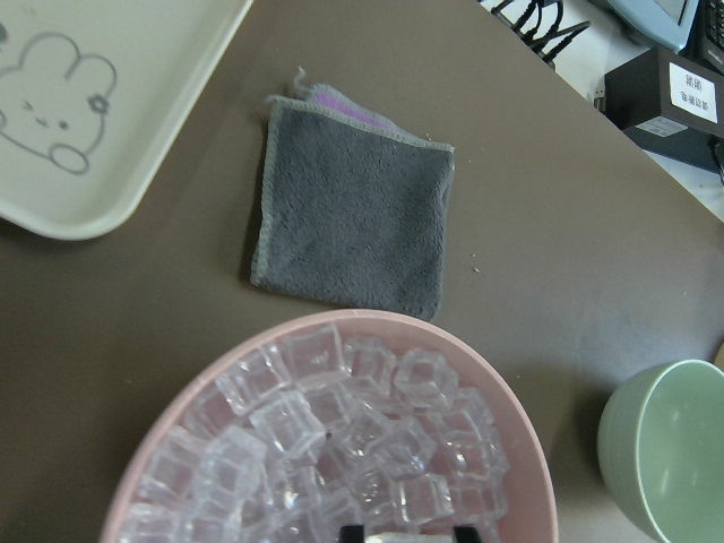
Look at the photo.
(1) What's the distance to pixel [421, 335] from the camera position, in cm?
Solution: 23.8 cm
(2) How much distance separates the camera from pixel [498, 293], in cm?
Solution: 37.6 cm
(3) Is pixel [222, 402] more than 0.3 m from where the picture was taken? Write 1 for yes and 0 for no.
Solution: 0
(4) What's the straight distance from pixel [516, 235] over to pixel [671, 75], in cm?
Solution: 32.4 cm
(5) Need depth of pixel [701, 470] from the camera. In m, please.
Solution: 0.401 m
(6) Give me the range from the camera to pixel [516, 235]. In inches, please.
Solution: 15.4 in
